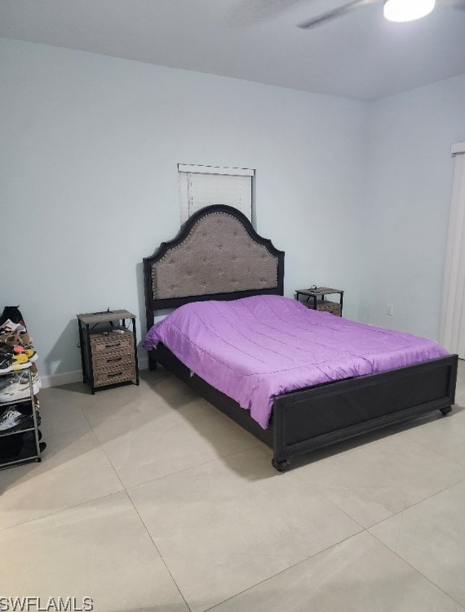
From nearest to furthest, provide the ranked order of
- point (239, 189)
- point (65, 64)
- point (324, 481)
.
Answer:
point (324, 481) < point (65, 64) < point (239, 189)

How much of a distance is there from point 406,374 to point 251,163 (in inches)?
104

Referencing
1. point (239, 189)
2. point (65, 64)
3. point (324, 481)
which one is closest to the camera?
point (324, 481)

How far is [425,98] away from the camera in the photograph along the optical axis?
428 cm

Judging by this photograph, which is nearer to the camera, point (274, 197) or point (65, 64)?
point (65, 64)

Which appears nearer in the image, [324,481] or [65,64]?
[324,481]

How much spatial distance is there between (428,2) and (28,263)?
317 cm

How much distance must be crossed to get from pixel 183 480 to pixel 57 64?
323 cm

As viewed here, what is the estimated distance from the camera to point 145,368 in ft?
13.2

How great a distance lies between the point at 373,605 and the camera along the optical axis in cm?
150

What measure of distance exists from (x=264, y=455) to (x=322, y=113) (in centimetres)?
377

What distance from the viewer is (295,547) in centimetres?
177

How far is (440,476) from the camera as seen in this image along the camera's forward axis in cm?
226

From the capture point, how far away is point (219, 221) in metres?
4.00

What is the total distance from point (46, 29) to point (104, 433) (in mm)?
2866

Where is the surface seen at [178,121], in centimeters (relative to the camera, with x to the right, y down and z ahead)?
(-50, -170, 379)

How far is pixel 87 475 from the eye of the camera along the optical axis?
2310mm

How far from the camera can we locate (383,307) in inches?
197

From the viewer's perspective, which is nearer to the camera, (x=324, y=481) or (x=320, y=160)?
(x=324, y=481)

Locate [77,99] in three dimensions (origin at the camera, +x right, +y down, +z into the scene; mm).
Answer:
(-1264, -1686, 3361)

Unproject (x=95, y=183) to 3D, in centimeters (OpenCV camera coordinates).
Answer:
(-117, -105, 353)

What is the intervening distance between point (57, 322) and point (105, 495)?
1.84m

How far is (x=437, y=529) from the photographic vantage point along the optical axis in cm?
187
